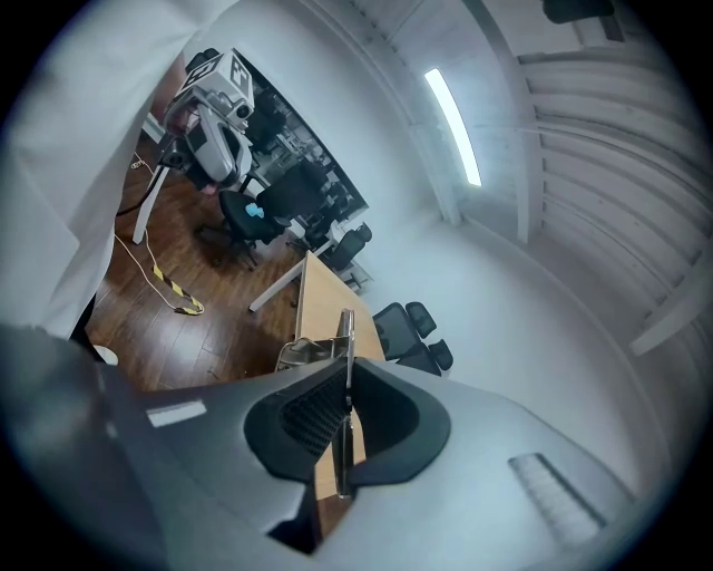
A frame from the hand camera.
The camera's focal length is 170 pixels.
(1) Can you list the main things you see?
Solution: Table, office chairs, ceiling light, floor cables, white fabric, another gripper-like device
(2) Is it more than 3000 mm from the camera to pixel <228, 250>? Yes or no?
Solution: No.
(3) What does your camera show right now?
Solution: A tilted fisheye view over your gripper of an office-like room with a wooden table, dark chairs, a wood-look floor and a lit ceiling light.
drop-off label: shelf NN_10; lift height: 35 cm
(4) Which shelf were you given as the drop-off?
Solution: Shelf NN_10
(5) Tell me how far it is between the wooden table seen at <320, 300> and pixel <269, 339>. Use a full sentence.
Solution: Pixel <269, 339> lies at a distance from the wooden table seen at <320, 300> of about 653 mm.
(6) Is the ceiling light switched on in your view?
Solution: Yes, it's lit.
